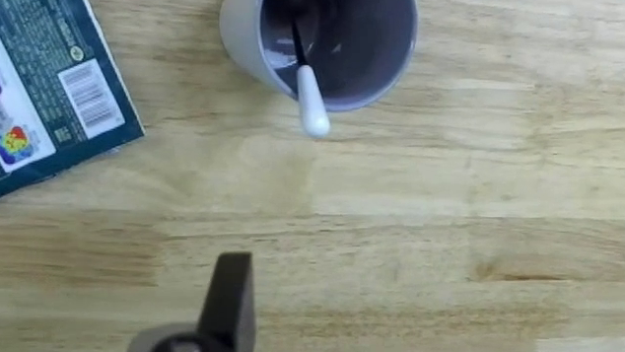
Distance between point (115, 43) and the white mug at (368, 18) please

Roughly 15.4 centimetres.

